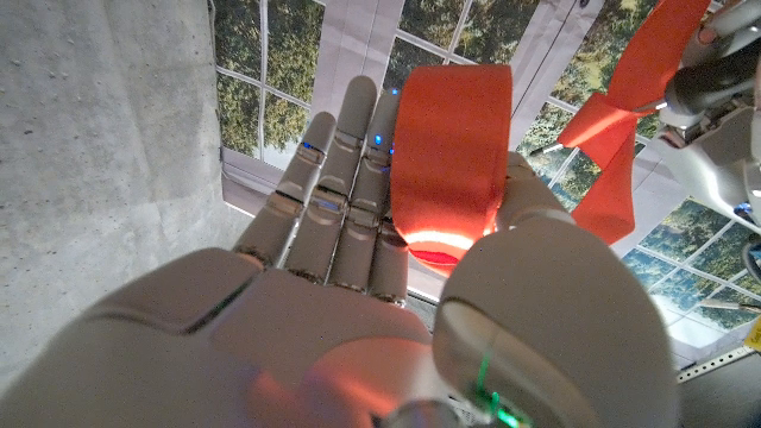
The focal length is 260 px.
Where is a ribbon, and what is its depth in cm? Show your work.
Position in the image: (451, 143)
Edges: (392, 162), (506, 172)
Size in the image = √((506 − 392)² + (172 − 162)²) = 114 px
Physical size ≈ 4.1 cm
Depth = focal length × physical size / size in the image = 260 × 4.1 / 114 = 9.4 cm
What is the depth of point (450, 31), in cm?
51.6
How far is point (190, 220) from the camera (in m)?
0.872
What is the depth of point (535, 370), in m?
0.044
